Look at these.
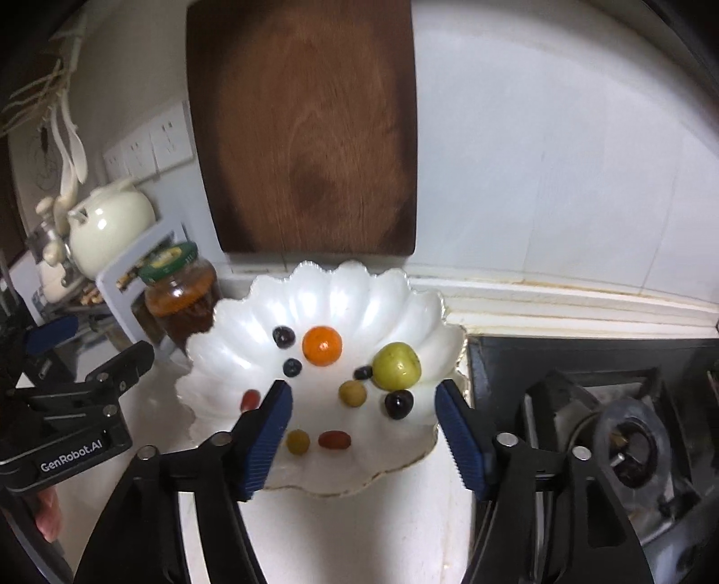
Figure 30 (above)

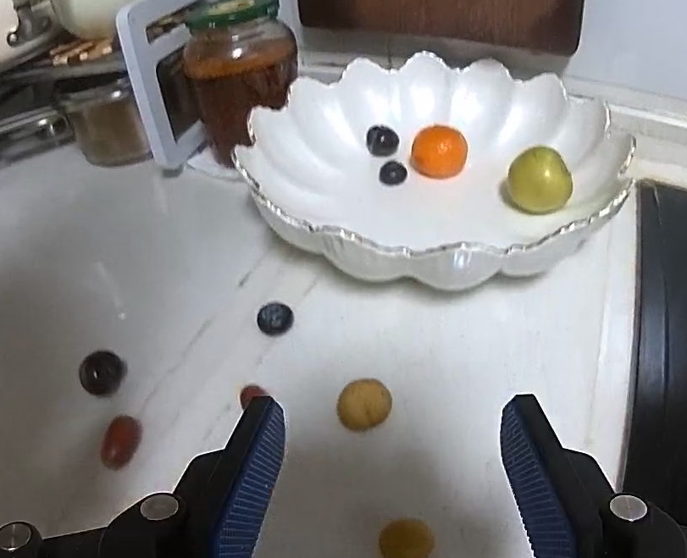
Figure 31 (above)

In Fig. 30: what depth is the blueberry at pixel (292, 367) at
That's 29.1 centimeters.
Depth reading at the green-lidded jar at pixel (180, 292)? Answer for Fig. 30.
That's 26.3 centimeters.
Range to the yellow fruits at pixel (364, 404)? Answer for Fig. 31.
Maybe 24.9 centimeters.
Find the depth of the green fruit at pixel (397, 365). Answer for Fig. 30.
Roughly 24.8 centimeters.
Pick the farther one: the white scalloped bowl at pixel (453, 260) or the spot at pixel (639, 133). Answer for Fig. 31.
the spot at pixel (639, 133)
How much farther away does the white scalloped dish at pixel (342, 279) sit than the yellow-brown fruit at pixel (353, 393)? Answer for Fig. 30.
Close to 9.8 centimeters.
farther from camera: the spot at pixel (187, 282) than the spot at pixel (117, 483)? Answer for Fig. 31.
yes
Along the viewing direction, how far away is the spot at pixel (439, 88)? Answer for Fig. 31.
I'd estimate 45.4 centimeters.
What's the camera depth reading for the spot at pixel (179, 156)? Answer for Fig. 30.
Its depth is about 28.7 centimeters.
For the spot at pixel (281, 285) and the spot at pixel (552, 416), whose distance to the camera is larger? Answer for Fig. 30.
That's the spot at pixel (281, 285).
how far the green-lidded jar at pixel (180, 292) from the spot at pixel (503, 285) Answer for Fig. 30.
~40.2 centimeters
